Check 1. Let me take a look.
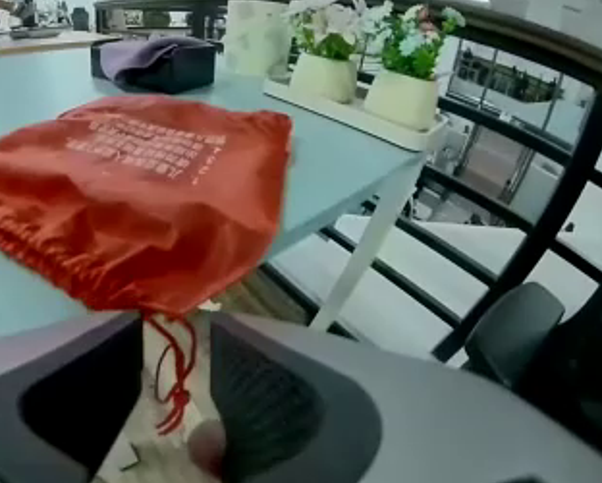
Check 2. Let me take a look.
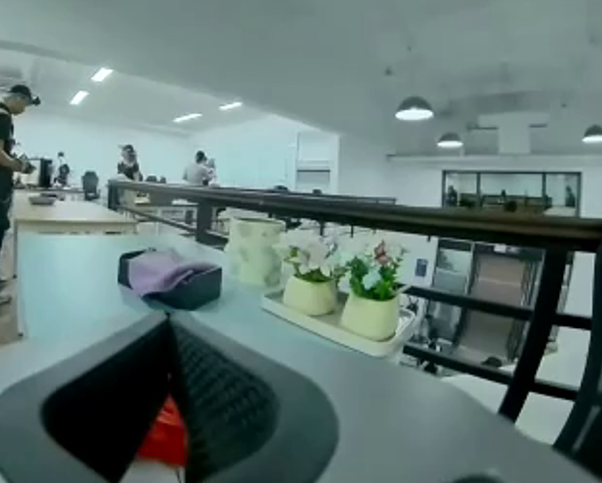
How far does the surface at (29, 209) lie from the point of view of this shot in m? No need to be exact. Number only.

1.38

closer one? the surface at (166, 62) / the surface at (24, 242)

surface at (24, 242)

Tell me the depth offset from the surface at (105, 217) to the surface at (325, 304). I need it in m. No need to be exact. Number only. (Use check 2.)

-0.92

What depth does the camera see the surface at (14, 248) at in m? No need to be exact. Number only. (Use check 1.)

0.12

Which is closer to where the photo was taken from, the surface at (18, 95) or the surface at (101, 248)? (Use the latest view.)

surface at (101, 248)

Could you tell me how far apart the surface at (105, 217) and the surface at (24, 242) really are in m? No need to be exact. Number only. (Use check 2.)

0.95

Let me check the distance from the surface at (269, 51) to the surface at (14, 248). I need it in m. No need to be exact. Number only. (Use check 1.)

0.68

